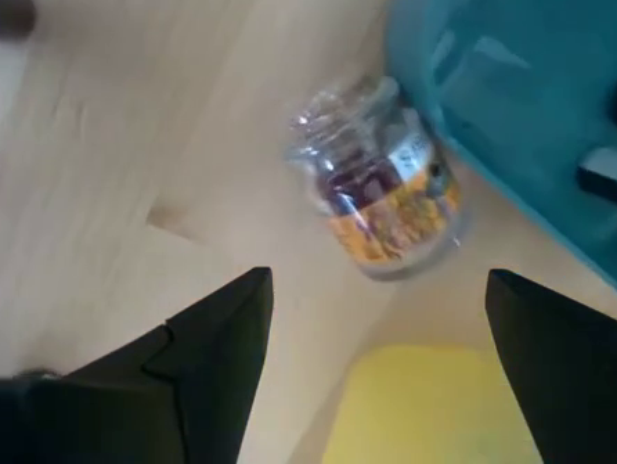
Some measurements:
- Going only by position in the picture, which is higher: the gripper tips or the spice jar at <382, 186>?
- In the picture, the spice jar at <382, 186> appears higher than the gripper tips.
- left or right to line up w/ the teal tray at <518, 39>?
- Confirmed: right.
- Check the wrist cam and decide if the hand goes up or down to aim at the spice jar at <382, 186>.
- Up, as the camera sees it.
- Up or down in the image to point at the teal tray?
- Up, in its own frame.
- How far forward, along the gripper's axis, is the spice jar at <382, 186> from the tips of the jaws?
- The spice jar at <382, 186> is 0.7 inches ahead.
